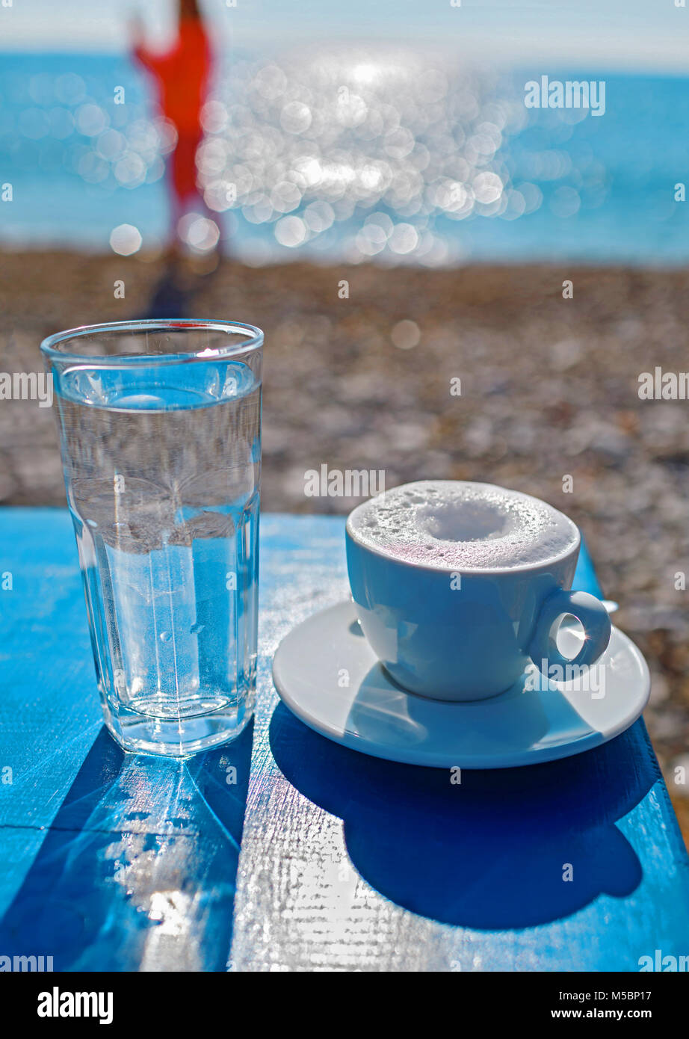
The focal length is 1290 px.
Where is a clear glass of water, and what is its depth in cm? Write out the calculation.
Location: (165, 522)
Edges: (149, 322), (181, 756)
Size in the image = √((181 − 149)² + (756 − 322)²) = 435 px
Actual size ≈ 15.6 cm
Depth = focal length × actual size / size in the image = 1290 × 15.6 / 435 = 46.3 cm
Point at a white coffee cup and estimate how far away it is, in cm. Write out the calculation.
Location: (468, 608)
Edges: (353, 593), (608, 625)
Size in the image = √((608 − 353)² + (625 − 593)²) = 257 px
Actual size ≈ 9.1 cm
Depth = focal length × actual size / size in the image = 1290 × 9.1 / 257 = 45.7 cm
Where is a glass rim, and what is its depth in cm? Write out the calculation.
Location: (155, 327)
Edges: (40, 347), (263, 337)
Size in the image = √((263 − 40)² + (347 − 337)²) = 223 px
Actual size ≈ 7.8 cm
Depth = focal length × actual size / size in the image = 1290 × 7.8 / 223 = 45.1 cm
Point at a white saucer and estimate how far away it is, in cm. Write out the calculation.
Location: (444, 727)
Edges: (276, 684), (634, 718)
Size in the image = √((634 − 276)² + (718 − 684)²) = 360 px
Actual size ≈ 13.1 cm
Depth = focal length × actual size / size in the image = 1290 × 13.1 / 360 = 46.9 cm
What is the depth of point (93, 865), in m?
0.423
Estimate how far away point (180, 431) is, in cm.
44.2
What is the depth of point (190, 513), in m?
0.457
